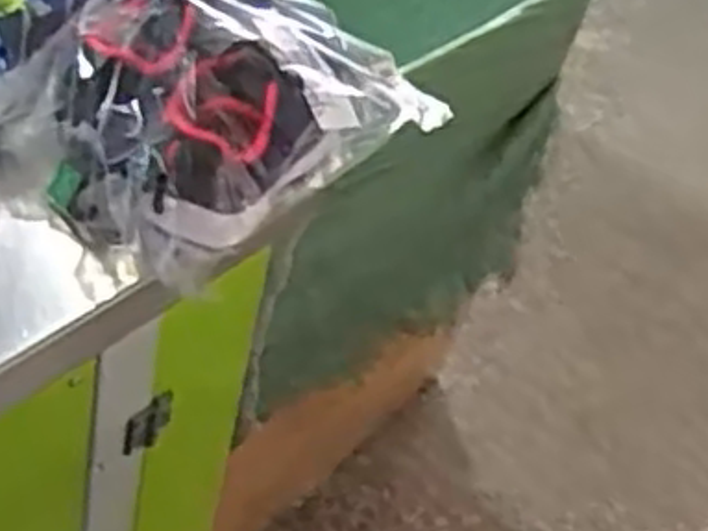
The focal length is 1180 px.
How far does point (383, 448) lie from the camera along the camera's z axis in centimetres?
146.3

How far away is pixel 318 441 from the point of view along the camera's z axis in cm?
127.5

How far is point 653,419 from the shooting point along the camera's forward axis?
1.607m

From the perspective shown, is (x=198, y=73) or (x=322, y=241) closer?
(x=198, y=73)

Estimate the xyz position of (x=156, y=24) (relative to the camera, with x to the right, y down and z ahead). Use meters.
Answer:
(-0.114, -0.139, 0.669)

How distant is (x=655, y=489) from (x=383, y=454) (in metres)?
0.342

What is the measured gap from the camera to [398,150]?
3.194 ft

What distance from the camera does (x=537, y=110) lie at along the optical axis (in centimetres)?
118.6

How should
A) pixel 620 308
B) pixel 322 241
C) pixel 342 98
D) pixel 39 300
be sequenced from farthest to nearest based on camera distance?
pixel 620 308, pixel 322 241, pixel 342 98, pixel 39 300

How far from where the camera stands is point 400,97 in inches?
27.23

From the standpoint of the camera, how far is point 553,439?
154.2 cm

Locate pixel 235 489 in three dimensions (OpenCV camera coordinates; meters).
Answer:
(-0.123, 0.232, 1.233)

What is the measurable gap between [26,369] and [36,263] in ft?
0.202

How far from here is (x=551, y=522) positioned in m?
1.473

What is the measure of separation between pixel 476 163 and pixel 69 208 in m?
0.544

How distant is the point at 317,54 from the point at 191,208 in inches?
5.17

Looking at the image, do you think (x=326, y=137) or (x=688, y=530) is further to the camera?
(x=688, y=530)

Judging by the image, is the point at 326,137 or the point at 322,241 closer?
the point at 326,137

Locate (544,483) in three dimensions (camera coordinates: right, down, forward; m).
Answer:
(0.227, 0.264, 1.502)

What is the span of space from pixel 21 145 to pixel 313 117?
0.550ft

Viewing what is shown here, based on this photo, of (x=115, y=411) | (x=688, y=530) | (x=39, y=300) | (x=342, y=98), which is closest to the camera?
(x=39, y=300)

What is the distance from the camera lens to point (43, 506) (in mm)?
745

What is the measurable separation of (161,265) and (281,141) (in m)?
0.092
